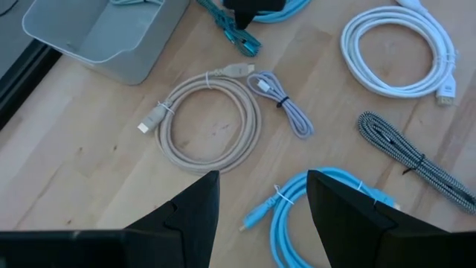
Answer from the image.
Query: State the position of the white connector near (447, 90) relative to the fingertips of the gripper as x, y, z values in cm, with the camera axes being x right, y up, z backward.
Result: [25.9, 7.9, -19.9]
